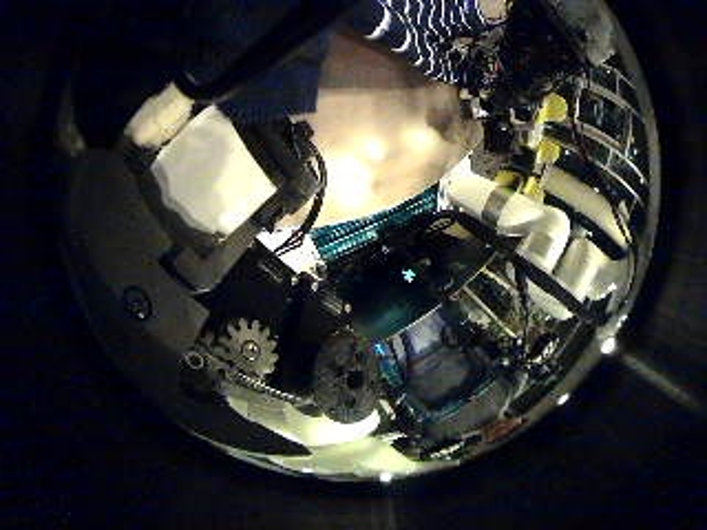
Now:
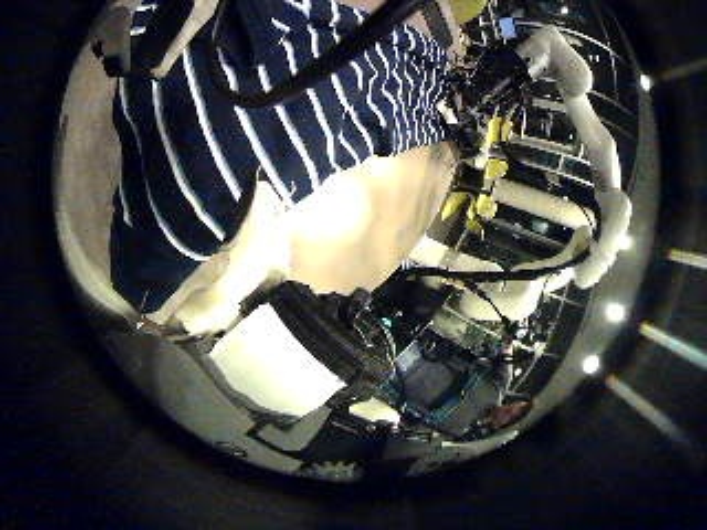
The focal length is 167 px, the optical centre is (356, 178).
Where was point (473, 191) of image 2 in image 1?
[523, 172]
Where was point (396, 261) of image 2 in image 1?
[429, 171]
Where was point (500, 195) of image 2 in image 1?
[549, 183]
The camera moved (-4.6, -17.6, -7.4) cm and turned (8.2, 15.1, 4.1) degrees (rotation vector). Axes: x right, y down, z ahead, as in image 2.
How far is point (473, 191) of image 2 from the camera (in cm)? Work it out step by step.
Same point in image 1: (523, 172)
Lens distortion: too large to triangulate
Estimated depth ~ 258.2 cm
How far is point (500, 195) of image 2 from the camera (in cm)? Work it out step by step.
Same point in image 1: (549, 183)
Lens distortion: too large to triangulate
Estimated depth ~ 292.2 cm
